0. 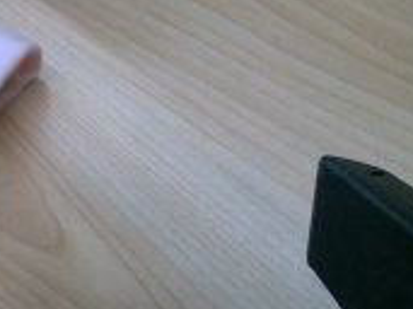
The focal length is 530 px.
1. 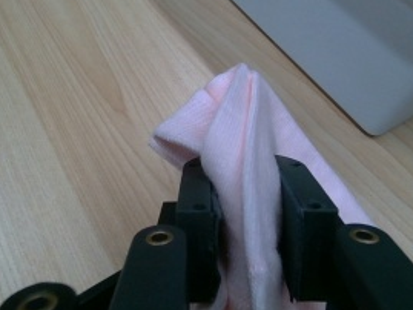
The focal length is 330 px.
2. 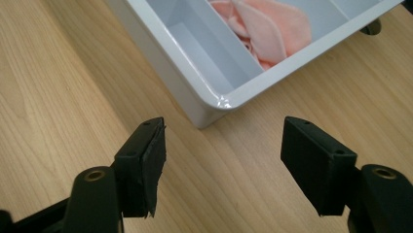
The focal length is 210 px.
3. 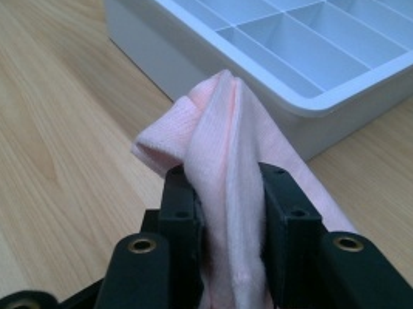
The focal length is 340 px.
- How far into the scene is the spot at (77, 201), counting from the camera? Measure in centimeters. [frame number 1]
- Approx. 14.9cm
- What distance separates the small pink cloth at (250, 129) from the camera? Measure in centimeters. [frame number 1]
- Approx. 9.0cm
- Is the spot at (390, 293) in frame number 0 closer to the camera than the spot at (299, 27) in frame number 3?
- Yes
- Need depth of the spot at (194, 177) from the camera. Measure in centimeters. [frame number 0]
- Approx. 15.6cm
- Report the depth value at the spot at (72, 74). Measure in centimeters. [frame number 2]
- Approx. 18.6cm
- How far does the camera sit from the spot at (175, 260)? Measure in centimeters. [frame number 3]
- Approx. 7.2cm
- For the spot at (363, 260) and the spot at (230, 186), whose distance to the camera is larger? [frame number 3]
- The spot at (230, 186)
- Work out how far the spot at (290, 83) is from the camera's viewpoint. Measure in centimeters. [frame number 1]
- Approx. 20.3cm
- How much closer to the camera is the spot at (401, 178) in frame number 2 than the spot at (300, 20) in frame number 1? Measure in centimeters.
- 13.0cm
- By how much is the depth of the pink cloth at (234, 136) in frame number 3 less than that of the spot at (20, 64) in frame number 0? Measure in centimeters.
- 5.7cm
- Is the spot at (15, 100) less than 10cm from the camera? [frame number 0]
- No
